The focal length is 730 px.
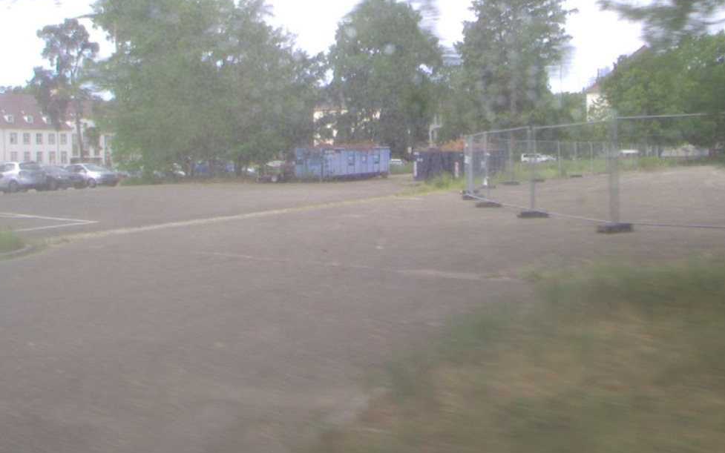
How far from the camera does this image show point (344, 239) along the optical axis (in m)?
13.0

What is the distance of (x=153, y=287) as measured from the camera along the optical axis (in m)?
8.47

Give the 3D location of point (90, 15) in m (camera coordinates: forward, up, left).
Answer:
(3.54, 1.01, 1.35)

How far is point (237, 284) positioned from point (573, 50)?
5.42m

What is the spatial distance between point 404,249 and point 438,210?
799 centimetres

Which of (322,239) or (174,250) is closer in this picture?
(174,250)

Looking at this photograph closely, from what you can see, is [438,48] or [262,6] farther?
[438,48]

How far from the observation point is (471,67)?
4.18 meters

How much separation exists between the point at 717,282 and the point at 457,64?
11.0 feet

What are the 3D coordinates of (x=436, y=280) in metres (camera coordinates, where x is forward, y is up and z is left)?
(8.88, -0.62, -0.89)

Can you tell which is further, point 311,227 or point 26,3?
point 311,227

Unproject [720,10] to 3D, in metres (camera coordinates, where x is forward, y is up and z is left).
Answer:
(8.20, 2.38, -4.09)

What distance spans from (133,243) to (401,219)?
6.18 m

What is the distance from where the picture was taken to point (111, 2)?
358 centimetres

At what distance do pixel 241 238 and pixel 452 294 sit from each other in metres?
6.37

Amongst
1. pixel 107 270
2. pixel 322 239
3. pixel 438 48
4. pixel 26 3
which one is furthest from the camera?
pixel 322 239

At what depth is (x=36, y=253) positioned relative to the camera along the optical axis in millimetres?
12205

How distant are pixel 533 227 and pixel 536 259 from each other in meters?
4.63

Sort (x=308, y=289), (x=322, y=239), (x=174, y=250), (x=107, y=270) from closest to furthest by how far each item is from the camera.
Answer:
(x=308, y=289) → (x=107, y=270) → (x=174, y=250) → (x=322, y=239)

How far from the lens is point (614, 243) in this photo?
11708 millimetres

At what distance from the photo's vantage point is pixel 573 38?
13.6 ft

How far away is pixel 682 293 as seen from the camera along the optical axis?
5.88m

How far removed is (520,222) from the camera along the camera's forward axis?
15.3 meters
